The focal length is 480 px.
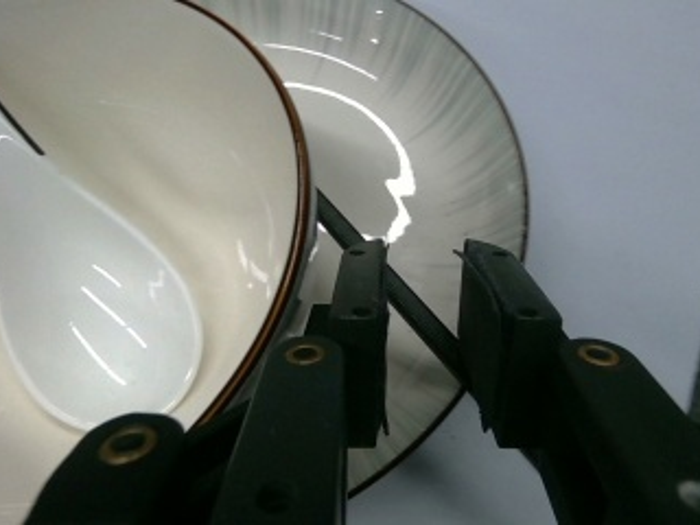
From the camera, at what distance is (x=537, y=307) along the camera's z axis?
73mm

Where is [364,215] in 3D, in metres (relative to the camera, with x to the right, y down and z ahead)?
(0.005, -0.015, 0.154)

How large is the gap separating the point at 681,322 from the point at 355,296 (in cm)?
12.0

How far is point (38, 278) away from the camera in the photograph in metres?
0.117

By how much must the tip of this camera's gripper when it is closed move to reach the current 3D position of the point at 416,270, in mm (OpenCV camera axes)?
(4, -4, 33)

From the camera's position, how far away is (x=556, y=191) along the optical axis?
0.528 feet

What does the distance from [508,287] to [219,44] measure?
0.077 m

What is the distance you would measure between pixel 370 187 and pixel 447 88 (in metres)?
0.039

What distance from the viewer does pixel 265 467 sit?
0.051 metres

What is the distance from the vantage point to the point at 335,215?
0.152 m

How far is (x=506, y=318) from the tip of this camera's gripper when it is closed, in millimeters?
40

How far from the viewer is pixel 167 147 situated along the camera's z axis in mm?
136

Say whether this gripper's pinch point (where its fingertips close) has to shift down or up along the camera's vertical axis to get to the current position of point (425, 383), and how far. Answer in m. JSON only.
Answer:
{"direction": "down", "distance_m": 0.021}

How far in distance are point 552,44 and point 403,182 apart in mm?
94

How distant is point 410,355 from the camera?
4.86 inches

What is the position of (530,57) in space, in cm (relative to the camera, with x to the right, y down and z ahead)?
(7.2, -8.1, 18.3)

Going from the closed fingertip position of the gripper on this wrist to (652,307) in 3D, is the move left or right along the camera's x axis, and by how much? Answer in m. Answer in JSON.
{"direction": "right", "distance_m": 0.080}

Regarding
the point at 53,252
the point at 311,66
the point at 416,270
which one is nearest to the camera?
the point at 53,252

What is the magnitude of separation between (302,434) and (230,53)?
0.082 m

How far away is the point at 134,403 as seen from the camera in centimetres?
12.3

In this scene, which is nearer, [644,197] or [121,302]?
[121,302]

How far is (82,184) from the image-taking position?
4.62 inches

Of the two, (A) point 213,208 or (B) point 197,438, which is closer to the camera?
(B) point 197,438

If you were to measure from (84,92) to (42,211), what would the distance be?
33 millimetres

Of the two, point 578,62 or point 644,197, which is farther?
point 578,62

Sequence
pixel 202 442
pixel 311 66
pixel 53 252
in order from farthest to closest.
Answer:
pixel 311 66 → pixel 53 252 → pixel 202 442

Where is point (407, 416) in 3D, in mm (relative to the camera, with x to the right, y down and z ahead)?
(14, 37, 112)
